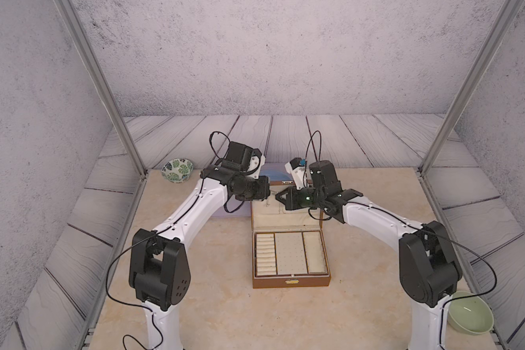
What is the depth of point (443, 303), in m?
0.555
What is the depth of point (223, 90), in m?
1.006
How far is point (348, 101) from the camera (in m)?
1.036
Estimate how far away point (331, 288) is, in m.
0.909
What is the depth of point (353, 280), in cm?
93.1
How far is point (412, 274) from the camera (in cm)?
53.0
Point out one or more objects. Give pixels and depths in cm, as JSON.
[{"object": "green leaf pattern bowl", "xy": [177, 170], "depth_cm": 121.8}]
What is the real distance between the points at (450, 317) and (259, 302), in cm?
51.5
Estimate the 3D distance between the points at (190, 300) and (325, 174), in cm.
54.2
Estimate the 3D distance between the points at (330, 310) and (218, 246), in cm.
40.9
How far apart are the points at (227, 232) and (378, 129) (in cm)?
67.9
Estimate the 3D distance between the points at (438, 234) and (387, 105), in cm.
65.1
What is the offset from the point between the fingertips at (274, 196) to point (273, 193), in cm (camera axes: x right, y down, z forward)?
-0.4, -1.1, 0.0
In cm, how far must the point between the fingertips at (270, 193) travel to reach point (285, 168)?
9.5
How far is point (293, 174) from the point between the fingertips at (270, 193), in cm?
9.9
